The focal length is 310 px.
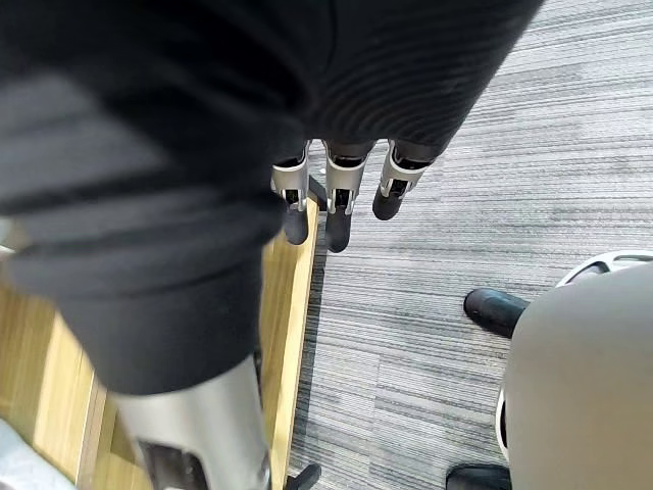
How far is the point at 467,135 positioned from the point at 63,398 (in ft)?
2.278

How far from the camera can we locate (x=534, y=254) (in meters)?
0.505

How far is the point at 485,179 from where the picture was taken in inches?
21.81

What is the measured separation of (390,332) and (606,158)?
0.450m

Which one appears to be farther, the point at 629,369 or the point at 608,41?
the point at 608,41

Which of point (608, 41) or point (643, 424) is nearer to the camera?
point (643, 424)

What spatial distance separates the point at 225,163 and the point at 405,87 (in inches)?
1.51

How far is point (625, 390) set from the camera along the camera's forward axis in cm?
11.3

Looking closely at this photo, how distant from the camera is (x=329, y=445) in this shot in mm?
619

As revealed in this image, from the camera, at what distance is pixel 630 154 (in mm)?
465

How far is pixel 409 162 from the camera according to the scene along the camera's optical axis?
0.118 m

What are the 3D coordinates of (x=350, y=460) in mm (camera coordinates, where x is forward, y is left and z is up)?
(596, -63, -394)

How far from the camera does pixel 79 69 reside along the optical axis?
3.4 cm

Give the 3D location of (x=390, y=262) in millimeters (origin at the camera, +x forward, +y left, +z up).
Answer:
(613, -145, -11)

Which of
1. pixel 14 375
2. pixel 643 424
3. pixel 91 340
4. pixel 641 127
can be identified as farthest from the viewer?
pixel 641 127

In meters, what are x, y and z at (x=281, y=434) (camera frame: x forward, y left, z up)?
(0.558, 0.066, -0.321)

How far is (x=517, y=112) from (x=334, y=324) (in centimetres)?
52.2

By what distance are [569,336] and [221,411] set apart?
162 millimetres

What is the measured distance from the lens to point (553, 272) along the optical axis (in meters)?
0.489

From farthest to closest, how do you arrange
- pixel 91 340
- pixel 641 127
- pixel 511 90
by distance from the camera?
1. pixel 511 90
2. pixel 641 127
3. pixel 91 340

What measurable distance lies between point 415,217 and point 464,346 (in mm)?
250

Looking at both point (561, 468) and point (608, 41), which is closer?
point (561, 468)

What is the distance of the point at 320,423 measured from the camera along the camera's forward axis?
634 mm
